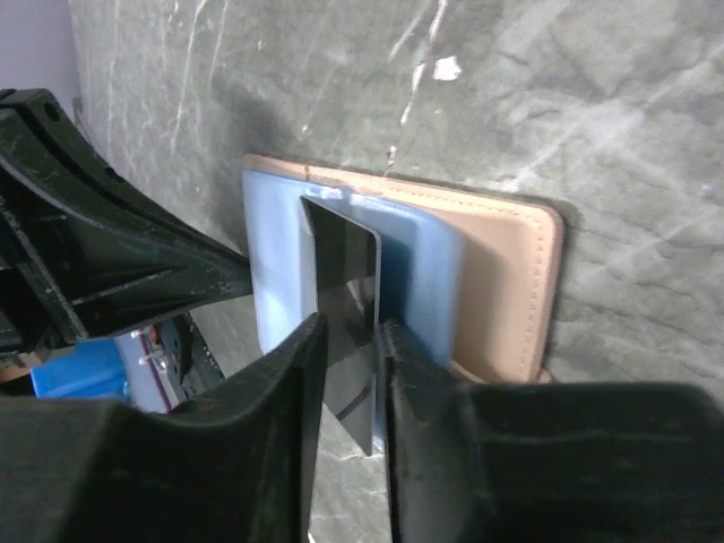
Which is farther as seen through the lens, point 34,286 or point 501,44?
point 34,286

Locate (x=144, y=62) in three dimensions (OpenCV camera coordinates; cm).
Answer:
(-16.0, -14.5, 31.1)

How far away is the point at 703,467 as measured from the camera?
0.099 feet

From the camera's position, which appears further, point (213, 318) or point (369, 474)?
point (213, 318)

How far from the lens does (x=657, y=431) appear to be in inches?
1.26

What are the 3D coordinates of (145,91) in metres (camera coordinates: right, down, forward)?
(-0.165, -0.130, 0.323)

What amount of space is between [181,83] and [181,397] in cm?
28.2

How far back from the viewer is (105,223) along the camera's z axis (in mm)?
178

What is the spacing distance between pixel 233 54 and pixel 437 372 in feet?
0.610

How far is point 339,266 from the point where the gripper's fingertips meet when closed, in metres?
0.020

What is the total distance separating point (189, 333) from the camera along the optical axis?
0.358 metres

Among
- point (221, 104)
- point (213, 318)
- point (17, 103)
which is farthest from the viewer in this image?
point (213, 318)

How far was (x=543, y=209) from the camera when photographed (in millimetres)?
104

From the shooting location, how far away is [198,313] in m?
0.335

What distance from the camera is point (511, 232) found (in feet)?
0.364

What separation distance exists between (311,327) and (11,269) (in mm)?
140

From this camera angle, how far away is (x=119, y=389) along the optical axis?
0.685m

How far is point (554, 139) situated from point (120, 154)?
1.448ft

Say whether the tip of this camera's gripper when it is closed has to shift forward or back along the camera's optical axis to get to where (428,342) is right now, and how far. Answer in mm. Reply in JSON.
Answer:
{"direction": "back", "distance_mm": 22}

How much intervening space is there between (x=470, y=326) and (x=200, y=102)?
0.205 m

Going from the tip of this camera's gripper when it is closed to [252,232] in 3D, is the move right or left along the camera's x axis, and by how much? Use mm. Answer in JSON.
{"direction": "left", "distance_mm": 51}

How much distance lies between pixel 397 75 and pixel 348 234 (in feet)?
0.168

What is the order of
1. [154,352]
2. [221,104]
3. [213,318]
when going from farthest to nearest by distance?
[154,352] → [213,318] → [221,104]

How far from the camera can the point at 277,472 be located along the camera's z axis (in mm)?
78

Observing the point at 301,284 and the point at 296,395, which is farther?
the point at 301,284

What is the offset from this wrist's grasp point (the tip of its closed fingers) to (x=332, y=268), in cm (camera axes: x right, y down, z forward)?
(-1.1, -1.7, 1.0)

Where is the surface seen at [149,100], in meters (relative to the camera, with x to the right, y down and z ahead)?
(-0.160, -0.122, 0.320)
